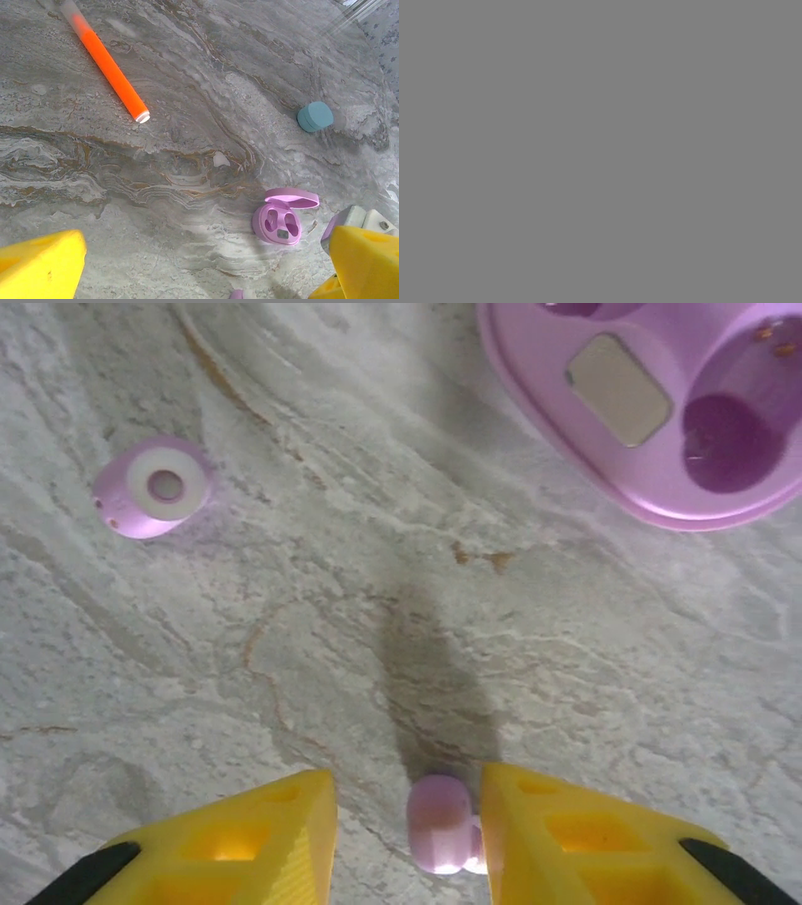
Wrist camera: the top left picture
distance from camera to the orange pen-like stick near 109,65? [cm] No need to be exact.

about 23 cm

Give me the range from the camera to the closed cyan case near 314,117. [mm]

about 347 mm

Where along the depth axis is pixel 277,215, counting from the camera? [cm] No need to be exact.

about 26 cm

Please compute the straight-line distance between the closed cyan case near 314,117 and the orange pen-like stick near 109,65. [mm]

about 277 mm

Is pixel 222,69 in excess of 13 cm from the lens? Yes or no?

yes

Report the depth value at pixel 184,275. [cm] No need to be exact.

about 21 cm

